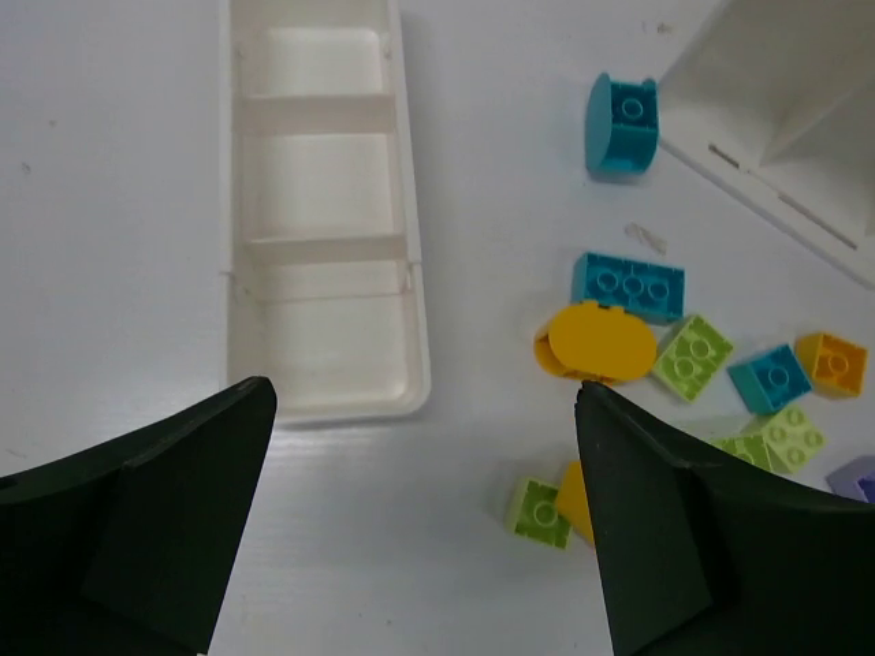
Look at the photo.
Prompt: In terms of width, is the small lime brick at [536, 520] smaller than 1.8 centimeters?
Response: No.

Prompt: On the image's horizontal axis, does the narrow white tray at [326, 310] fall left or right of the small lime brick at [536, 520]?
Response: Left.

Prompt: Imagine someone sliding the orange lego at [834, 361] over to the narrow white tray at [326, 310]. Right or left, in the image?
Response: Left.

